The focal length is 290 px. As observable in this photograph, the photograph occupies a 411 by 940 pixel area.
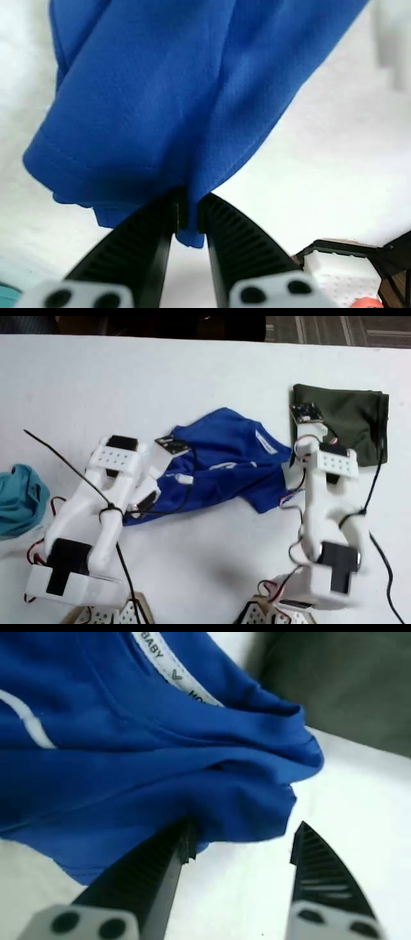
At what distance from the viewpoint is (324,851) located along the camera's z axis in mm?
106

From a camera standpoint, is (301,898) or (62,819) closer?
(301,898)

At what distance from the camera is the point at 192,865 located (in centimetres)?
15.7

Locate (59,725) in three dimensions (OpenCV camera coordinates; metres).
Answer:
(-0.068, -0.027, 0.130)

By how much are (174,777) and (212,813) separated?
2.5 centimetres

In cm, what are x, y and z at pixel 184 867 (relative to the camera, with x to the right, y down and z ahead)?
(-1.5, 4.4, 15.7)

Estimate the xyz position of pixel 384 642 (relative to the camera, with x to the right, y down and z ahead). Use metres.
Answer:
(0.063, -0.053, 0.106)

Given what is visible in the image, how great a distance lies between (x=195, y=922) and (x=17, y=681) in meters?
0.15

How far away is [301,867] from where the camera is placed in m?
0.10

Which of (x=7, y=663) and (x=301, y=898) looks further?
(x=7, y=663)

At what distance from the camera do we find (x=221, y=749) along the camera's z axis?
0.435ft

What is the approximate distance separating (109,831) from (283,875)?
0.10 meters

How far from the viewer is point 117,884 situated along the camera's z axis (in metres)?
0.09

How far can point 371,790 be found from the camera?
15.0 centimetres

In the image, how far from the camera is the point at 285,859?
0.518 ft

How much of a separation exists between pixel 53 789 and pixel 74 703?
4.0cm

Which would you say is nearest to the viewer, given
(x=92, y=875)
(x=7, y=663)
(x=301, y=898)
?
(x=301, y=898)

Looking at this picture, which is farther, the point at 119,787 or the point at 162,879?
the point at 119,787

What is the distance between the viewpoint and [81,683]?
0.13 m

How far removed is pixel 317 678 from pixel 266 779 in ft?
0.16

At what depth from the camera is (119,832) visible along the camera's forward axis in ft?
0.47

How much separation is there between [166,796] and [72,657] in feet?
0.24

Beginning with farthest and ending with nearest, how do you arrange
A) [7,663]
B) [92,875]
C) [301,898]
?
1. [92,875]
2. [7,663]
3. [301,898]
